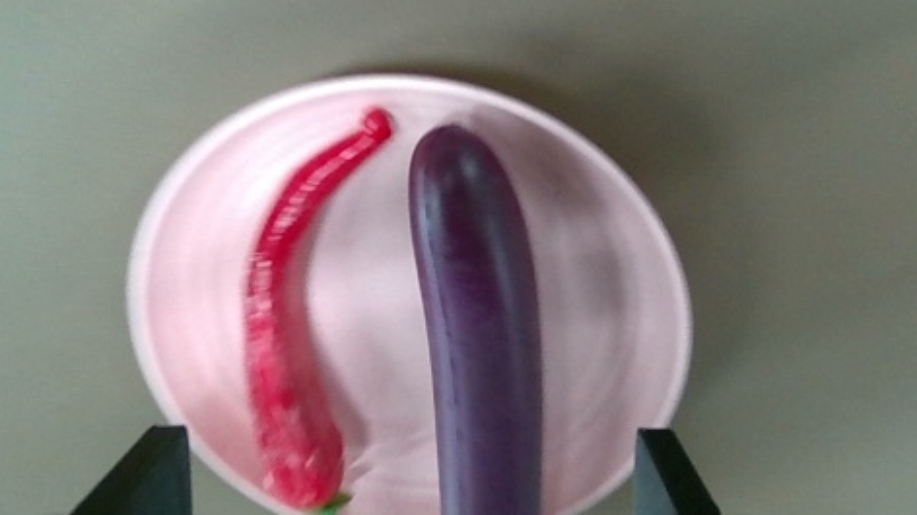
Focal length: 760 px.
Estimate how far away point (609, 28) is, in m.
0.25
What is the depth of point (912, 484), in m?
0.31
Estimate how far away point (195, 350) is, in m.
0.28
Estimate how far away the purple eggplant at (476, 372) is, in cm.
25.8
